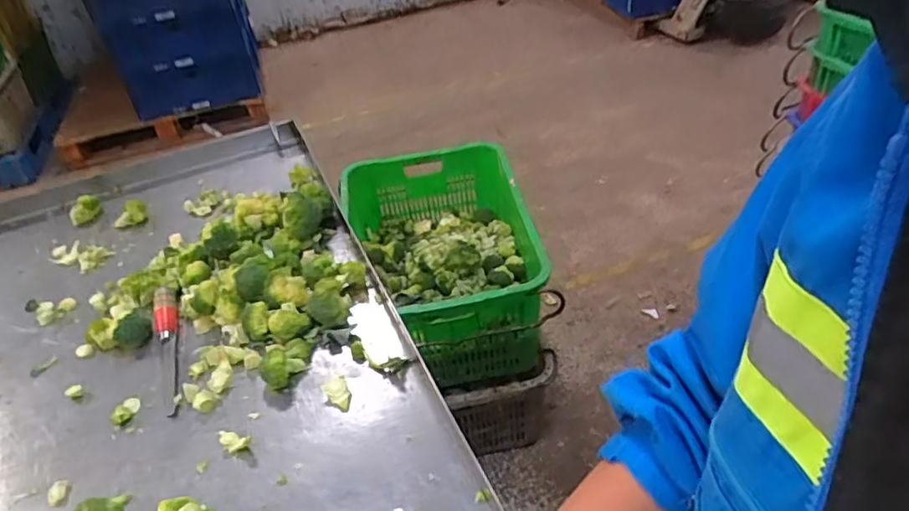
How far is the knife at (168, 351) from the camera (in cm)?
70.7
